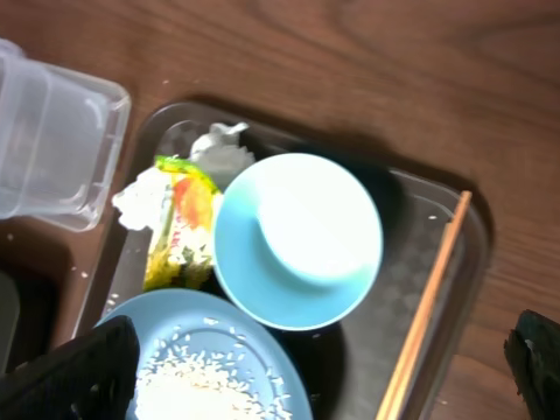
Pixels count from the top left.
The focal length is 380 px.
Forward distance along the gripper's pointing direction, fingertips to the black tray @ 345,354?
Answer: ~0.150 m.
My camera shows the black tray @ 345,354; should I move up or down in this frame to point straight at it?
Answer: Down.
how far left-right is the black tray @ 345,354 relative to the hand
Answer: 0.021 m to the right.
